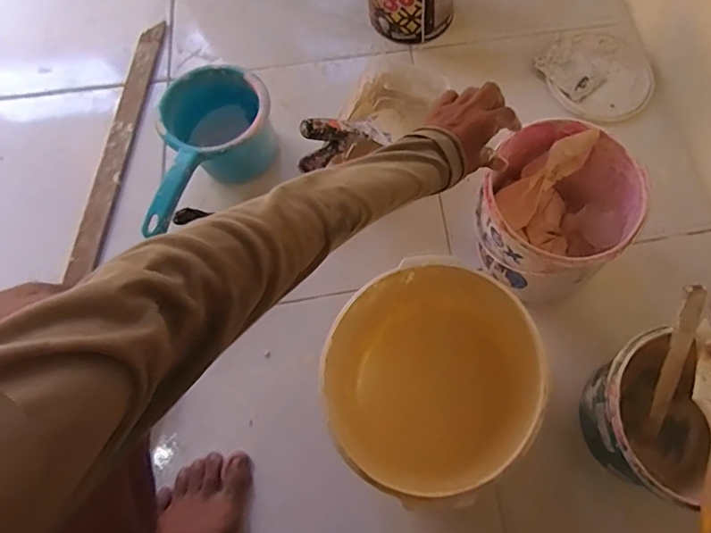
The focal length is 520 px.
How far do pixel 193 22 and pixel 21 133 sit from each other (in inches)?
12.30

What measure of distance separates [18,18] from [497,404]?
1.043 m

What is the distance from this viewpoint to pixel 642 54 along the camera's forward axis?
79.1 centimetres

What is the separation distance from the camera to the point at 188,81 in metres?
0.742

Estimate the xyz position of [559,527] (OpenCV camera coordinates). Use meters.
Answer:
(0.271, 0.332, 0.693)

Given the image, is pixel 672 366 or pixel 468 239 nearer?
pixel 672 366

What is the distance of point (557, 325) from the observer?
76.5cm

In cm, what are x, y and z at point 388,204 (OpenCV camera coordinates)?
(3.1, -5.4, 43.2)

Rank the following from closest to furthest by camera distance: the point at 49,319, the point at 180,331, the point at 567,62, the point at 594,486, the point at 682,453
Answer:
the point at 49,319, the point at 180,331, the point at 682,453, the point at 594,486, the point at 567,62

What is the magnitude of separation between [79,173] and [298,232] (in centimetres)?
66.9

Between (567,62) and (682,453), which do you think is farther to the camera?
(567,62)

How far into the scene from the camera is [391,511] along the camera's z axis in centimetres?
65.6

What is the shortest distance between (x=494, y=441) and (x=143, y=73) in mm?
783

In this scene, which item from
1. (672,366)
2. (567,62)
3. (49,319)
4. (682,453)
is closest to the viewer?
(49,319)

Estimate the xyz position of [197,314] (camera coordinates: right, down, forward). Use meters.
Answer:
(-0.083, 0.023, 0.317)

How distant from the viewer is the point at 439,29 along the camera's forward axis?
0.841 metres

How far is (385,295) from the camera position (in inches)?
22.34

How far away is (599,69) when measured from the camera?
78.4cm

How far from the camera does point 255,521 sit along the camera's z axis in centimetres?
67.6

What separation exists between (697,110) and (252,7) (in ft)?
2.562

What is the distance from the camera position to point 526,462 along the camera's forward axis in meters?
0.748

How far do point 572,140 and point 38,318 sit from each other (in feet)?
1.705

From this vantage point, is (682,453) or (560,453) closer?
(682,453)
